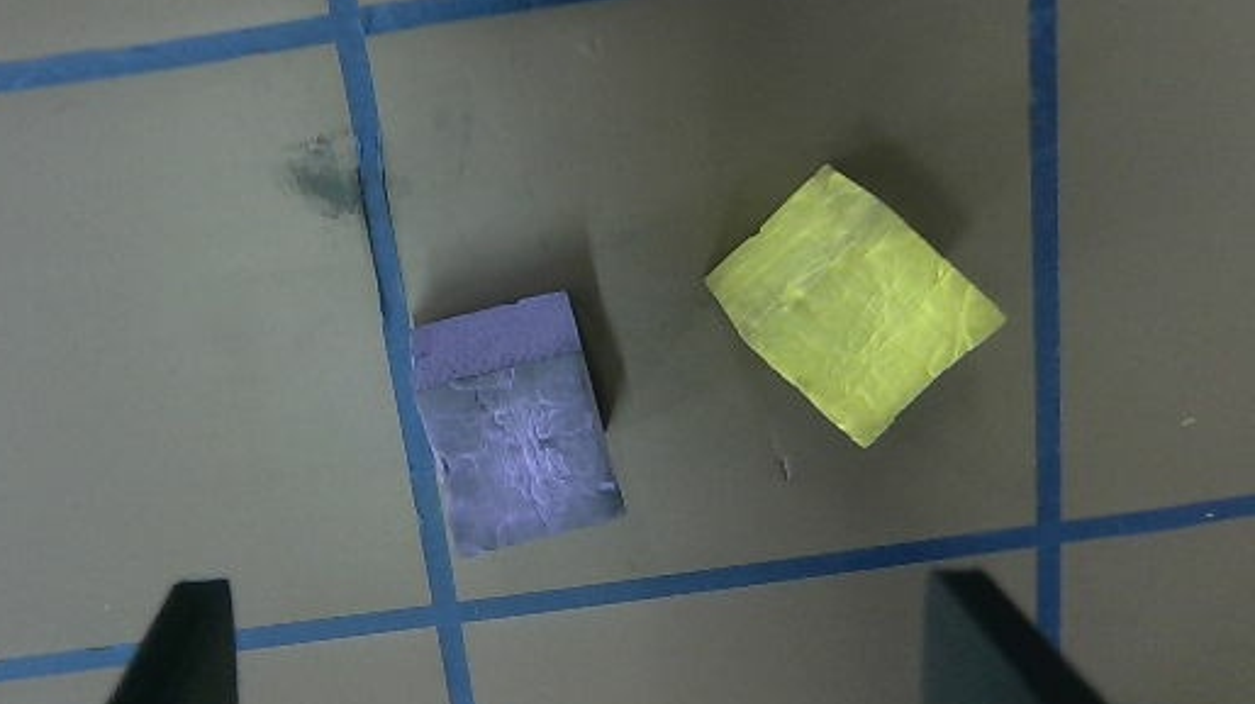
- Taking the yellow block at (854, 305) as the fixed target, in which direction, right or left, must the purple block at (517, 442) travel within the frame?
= right
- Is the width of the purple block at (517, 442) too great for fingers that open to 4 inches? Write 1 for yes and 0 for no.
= 0
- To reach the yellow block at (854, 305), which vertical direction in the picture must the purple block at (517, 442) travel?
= up
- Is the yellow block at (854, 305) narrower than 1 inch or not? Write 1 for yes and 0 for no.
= 0
